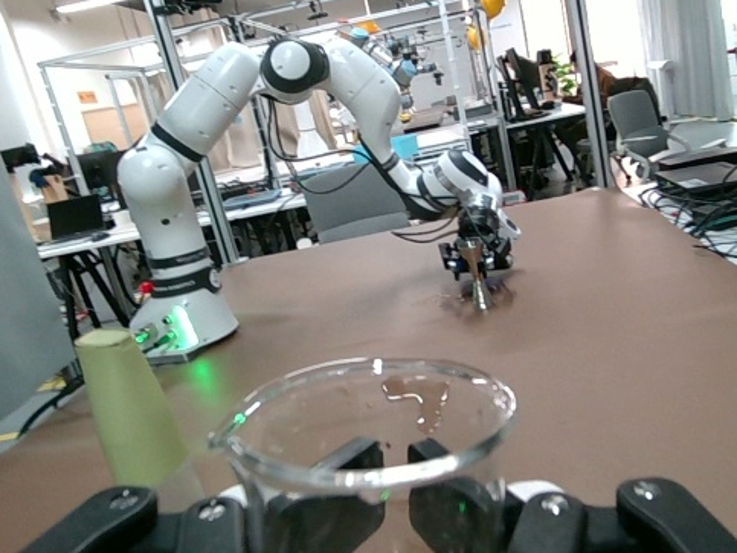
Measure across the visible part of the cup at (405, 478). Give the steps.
Real size ~ 4.9 cm
Edges: (238, 478), (501, 478)
Size in pixels = 501 - 238 = 263 px
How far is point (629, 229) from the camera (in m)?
1.323
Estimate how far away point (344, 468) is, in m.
0.129
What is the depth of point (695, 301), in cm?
91.1
